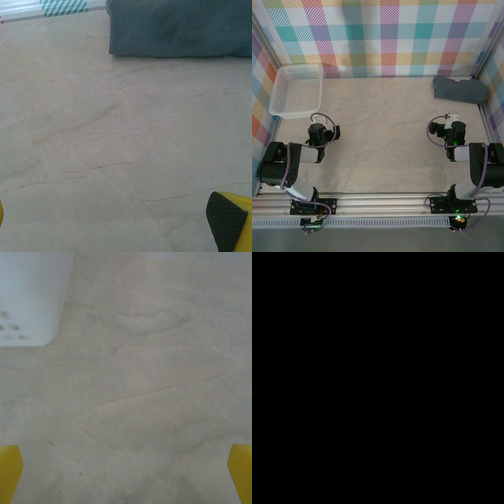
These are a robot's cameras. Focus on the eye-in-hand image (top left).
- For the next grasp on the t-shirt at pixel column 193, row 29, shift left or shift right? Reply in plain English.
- I'd say right.
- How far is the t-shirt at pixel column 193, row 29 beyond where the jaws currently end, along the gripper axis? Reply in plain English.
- Estimated 0.185m.
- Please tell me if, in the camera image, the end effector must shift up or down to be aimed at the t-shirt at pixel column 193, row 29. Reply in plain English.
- I'd say up.
